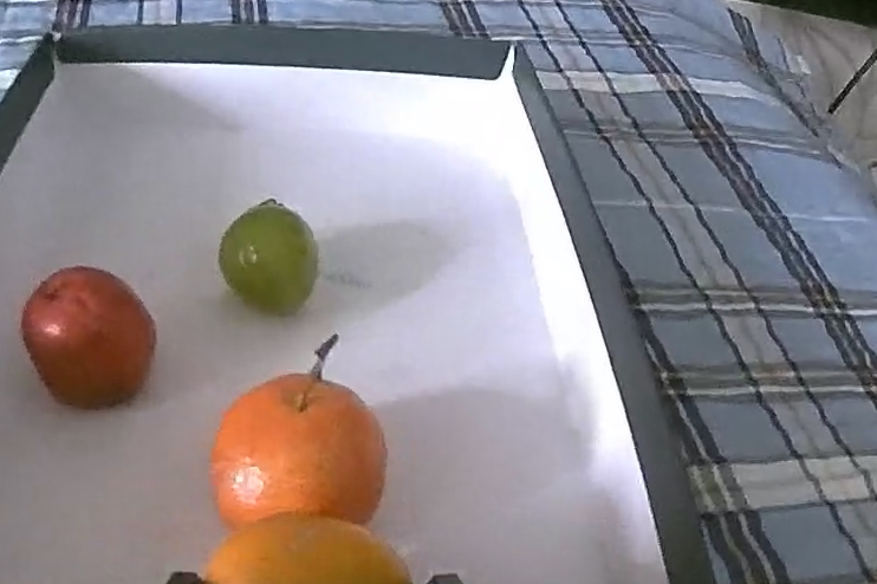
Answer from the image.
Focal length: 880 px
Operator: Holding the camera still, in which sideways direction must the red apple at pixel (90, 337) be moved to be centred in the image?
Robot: Right.
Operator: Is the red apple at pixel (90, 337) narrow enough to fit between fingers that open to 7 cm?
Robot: Yes.
